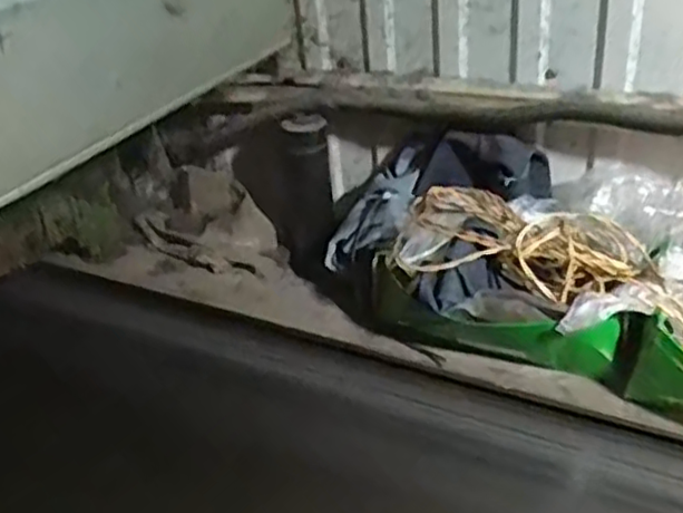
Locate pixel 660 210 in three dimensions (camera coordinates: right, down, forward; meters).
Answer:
(0.362, -0.053, 0.870)

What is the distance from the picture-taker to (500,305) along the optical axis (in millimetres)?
842

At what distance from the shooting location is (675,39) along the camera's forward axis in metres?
0.82

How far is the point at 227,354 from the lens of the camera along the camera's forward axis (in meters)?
1.24

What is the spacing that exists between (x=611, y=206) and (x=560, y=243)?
0.274 ft

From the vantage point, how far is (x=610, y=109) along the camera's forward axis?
0.85m

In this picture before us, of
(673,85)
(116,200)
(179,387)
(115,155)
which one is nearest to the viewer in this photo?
(673,85)

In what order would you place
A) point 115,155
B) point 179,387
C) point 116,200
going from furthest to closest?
point 116,200, point 115,155, point 179,387

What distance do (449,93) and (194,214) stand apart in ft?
2.52

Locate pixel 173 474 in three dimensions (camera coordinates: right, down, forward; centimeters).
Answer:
(-31.9, 41.3, 141.3)

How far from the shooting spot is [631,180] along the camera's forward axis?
900mm

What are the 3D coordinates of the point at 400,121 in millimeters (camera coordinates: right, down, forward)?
(84, -194, 1082)

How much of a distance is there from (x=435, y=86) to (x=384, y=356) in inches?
14.56

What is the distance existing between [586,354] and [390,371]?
29.0 centimetres

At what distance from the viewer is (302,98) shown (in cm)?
113.4

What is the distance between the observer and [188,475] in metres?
1.43

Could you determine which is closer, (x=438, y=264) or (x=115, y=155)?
(x=438, y=264)

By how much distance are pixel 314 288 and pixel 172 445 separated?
0.45 metres

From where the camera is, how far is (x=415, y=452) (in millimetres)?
1083

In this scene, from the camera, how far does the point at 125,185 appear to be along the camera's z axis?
1.85 m

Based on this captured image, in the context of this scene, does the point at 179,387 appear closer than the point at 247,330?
No

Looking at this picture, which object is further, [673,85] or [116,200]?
[116,200]

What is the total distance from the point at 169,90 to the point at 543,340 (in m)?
0.51
